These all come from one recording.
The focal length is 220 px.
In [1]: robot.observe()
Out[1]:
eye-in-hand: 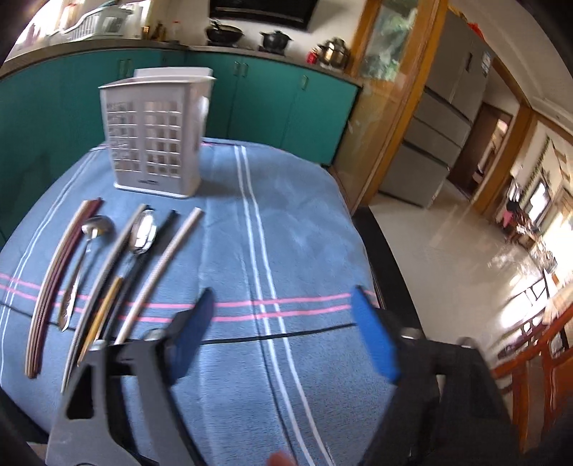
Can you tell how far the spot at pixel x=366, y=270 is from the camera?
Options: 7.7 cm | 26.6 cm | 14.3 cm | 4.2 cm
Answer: 26.6 cm
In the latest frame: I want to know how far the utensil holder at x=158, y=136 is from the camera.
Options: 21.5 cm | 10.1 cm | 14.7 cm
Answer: 21.5 cm
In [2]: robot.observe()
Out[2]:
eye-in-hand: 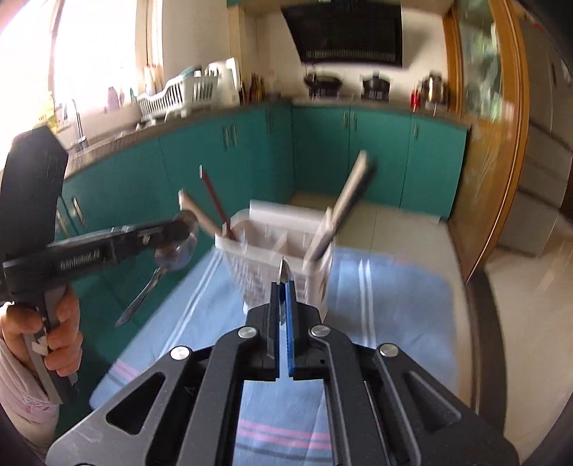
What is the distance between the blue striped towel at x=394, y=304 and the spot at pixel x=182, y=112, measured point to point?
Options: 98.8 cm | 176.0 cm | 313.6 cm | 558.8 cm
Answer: 98.8 cm
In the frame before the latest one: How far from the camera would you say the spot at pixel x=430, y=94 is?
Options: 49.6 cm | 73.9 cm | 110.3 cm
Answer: 110.3 cm
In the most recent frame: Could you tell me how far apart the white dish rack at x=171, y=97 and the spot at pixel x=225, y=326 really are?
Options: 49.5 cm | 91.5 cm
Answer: 91.5 cm
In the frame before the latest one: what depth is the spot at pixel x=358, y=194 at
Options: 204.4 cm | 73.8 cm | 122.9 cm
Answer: 122.9 cm
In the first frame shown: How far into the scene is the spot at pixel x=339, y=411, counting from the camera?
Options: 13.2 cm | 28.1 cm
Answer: 13.2 cm
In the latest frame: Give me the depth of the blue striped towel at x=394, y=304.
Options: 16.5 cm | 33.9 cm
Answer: 33.9 cm
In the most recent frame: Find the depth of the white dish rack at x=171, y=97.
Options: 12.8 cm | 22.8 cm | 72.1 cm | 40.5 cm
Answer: 72.1 cm
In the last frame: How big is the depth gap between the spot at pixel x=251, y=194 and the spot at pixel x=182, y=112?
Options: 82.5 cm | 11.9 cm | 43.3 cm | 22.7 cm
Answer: 43.3 cm
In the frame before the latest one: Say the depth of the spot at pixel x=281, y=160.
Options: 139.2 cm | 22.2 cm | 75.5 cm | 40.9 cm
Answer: 40.9 cm
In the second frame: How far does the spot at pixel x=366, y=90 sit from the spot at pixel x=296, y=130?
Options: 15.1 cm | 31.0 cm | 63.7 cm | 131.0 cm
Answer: 63.7 cm
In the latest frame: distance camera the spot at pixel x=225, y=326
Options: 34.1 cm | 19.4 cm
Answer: 34.1 cm
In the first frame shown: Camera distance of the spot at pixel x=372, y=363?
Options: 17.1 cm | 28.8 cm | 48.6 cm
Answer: 17.1 cm
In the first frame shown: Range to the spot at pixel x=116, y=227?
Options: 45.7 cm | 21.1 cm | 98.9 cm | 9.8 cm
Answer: 21.1 cm
